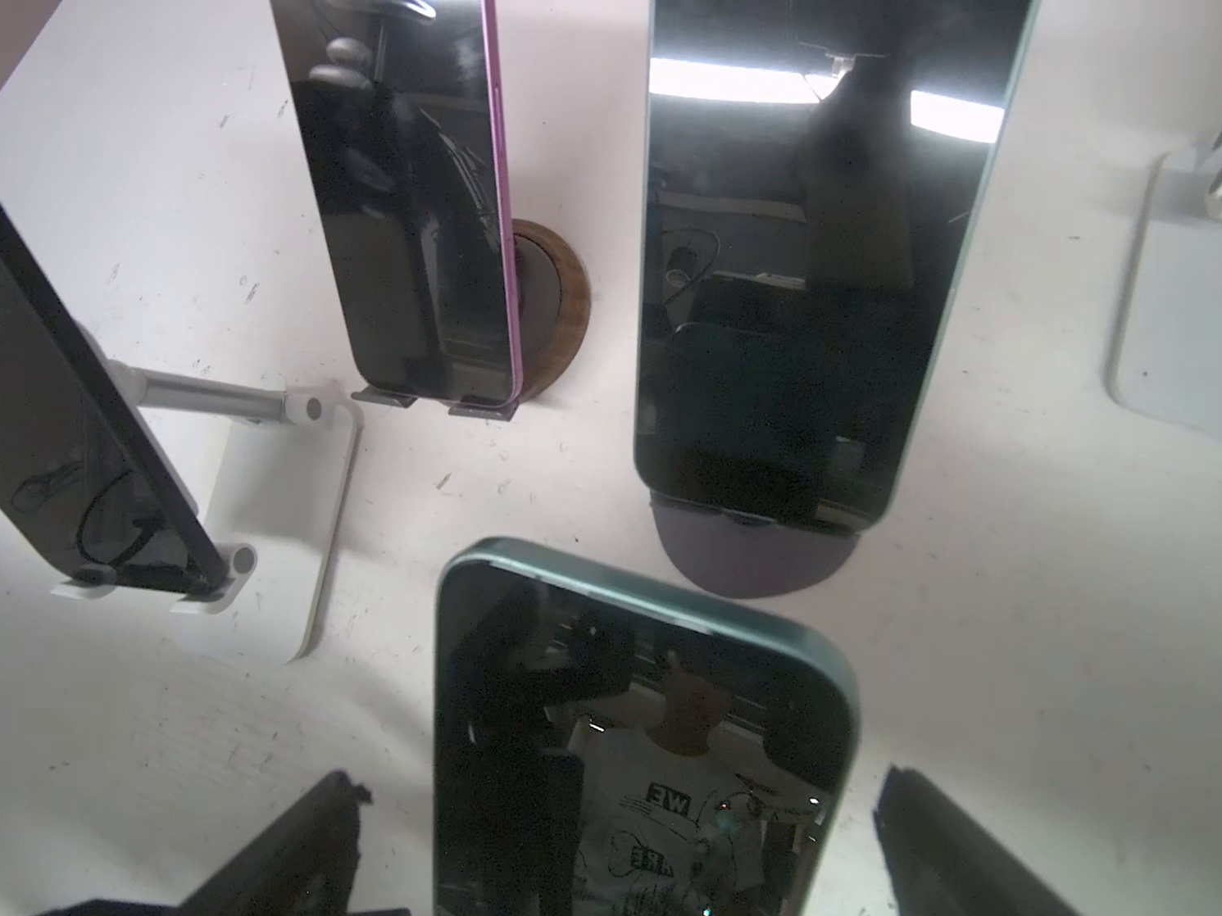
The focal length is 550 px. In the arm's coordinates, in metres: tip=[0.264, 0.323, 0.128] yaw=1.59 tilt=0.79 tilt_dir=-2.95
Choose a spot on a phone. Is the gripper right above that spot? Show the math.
Phone: pixel (390, 66)
Where the gripper would land: (626, 800)
Gap right in the image ≈ -0.074 m
Gap up in the image ≈ 0.182 m
Image right, in the arm's axes = (cos(yaw), sin(yaw)) = (cos(1.59), sin(1.59)) = (-0.019, 1.000)
Image up, in the arm's axes = (-sin(yaw), cos(yaw)) = (-1.000, -0.019)
Move = gap right × image right + gap up × image up = -0.074 × (-0.019, 1.000) + 0.182 × (-1.000, -0.019) = (-0.181, -0.077) m
Goal = tip + move = (0.264, 0.323) + (-0.181, -0.077) = (0.083, 0.246) m
Length of the move = √((-0.181)² + (-0.077)²) = 0.197 m
Lined up (within 0.02 m)? 0.197 ≥ 0.02, so no
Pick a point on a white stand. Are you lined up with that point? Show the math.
White stand: pixel (275, 503)
Where the gripper would land: (626, 800)
Gap right in the image ≈ -0.181 m
Gap up in the image ≈ 0.088 m
Image right, in the arm's axes = (cos(yaw), sin(yaw)) = (cos(1.59), sin(1.59)) = (-0.019, 1.000)
Image up, in the arm's axes = (-sin(yaw), cos(yaw)) = (-1.000, -0.019)
Move = gap right × image right + gap up × image up = -0.181 × (-0.019, 1.000) + 0.088 × (-1.000, -0.019) = (-0.085, -0.183) m
Goal = tip + move = (0.264, 0.323) + (-0.085, -0.183) = (0.179, 0.140) m
Length of the move = √((-0.085)² + (-0.183)²) = 0.202 m
Lined up (within 0.02 m)? 0.202 ≥ 0.02, so no
